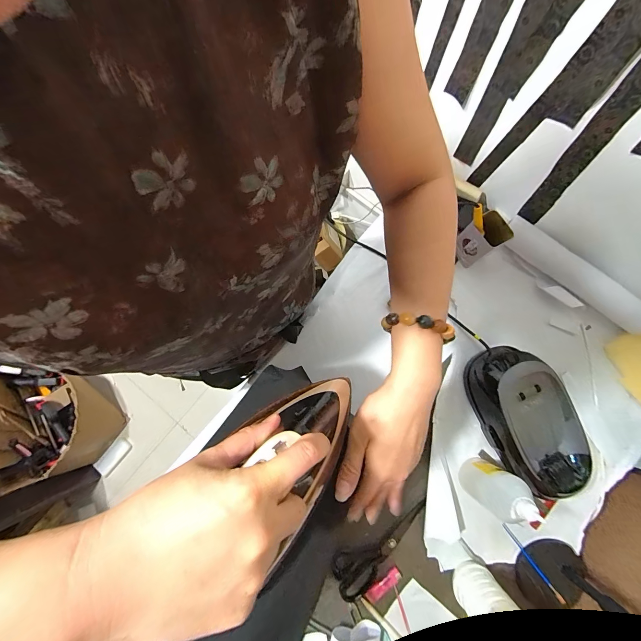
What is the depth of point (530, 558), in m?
0.581
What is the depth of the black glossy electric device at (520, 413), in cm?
60.2
